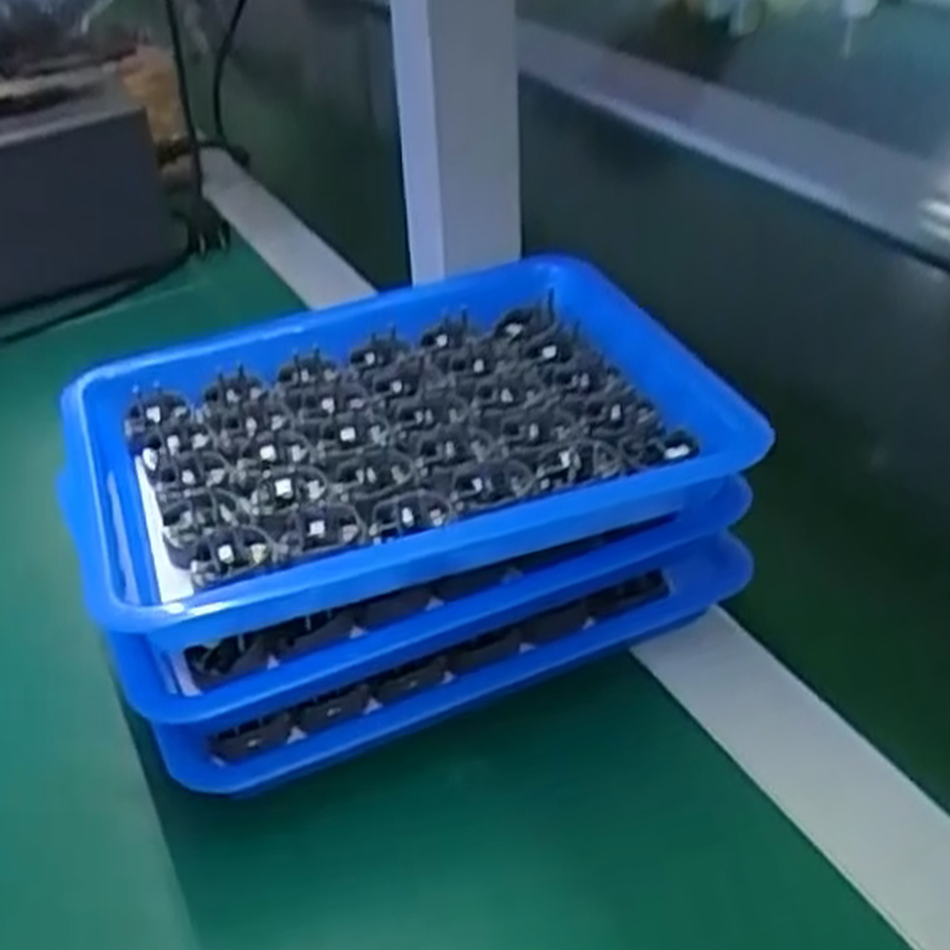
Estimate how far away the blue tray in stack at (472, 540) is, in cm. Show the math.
Edge pixels: (85, 601), (766, 419)
True size ≈ 25.0 cm
Apparent size = sqrt((766 - 85)^2 + (601 - 419)^2) = 705 px
Focal length ≈ 1150 px
Depth = focal length * true size / apparent size = 1150 * 25.0 / 705 = 40.8 cm
